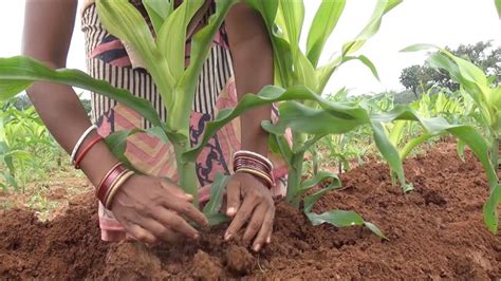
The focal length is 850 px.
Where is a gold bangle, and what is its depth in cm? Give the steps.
Pixel: (117, 187)
Opposite edges: (105, 206), (130, 170)
Apparent size = √((130 − 105)² + (206 − 170)²) = 44 px
True size ≈ 6.4 cm
Distance from the camera = focal length × true size / apparent size = 850 × 6.4 / 44 = 123.6 cm
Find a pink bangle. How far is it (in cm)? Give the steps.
Pixel: (87, 150)
Opposite edges: (75, 168), (99, 135)
Apparent size = √((99 − 75)² + (168 − 135)²) = 41 px
True size ≈ 6.1 cm
Distance from the camera = focal length × true size / apparent size = 850 × 6.1 / 41 = 126.5 cm
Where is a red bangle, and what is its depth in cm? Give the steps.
Pixel: (109, 181)
Opposite edges: (97, 198), (121, 163)
Apparent size = √((121 − 97)² + (198 − 163)²) = 42 px
True size ≈ 6.1 cm
Distance from the camera = focal length × true size / apparent size = 850 × 6.1 / 42 = 123.5 cm
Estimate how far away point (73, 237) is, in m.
1.498
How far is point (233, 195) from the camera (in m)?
1.301
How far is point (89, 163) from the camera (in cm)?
127.2
